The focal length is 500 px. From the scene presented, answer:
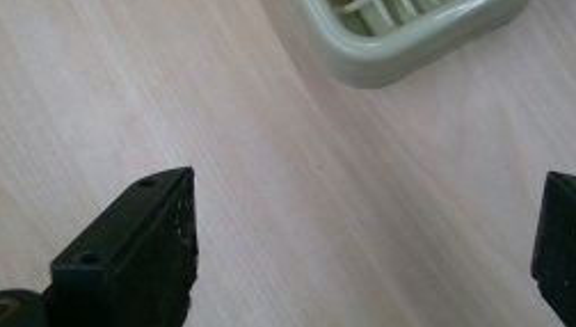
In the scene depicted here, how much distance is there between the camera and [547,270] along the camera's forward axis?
92 millimetres

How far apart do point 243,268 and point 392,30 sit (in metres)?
0.10

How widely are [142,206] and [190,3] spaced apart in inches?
5.56

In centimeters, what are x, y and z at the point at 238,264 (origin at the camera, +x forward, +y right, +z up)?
(19.4, -1.9, -3.9)

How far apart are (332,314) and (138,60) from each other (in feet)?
0.42

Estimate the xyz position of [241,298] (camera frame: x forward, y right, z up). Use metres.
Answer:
(0.193, -0.018, -0.052)

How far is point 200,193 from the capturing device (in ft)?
0.65

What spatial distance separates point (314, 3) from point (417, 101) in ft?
0.18

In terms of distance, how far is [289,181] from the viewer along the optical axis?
7.57 inches

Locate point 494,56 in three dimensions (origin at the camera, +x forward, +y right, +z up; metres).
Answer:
(0.183, 0.078, 0.041)

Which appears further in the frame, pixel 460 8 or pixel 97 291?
pixel 460 8

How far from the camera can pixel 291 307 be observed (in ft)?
0.62

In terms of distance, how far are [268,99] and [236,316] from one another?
0.09 m

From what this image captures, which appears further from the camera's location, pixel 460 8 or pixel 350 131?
pixel 350 131

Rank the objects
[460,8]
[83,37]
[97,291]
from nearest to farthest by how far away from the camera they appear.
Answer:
[97,291]
[460,8]
[83,37]

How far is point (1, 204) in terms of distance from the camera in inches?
8.29

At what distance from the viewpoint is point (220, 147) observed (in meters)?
0.20

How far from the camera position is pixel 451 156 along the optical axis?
0.601 ft

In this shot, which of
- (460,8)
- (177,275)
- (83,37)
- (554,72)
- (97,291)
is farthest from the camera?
(83,37)

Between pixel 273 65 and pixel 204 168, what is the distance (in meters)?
0.05

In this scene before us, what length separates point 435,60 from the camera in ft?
0.61

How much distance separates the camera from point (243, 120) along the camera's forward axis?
197 millimetres

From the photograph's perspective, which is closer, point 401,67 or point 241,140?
point 401,67
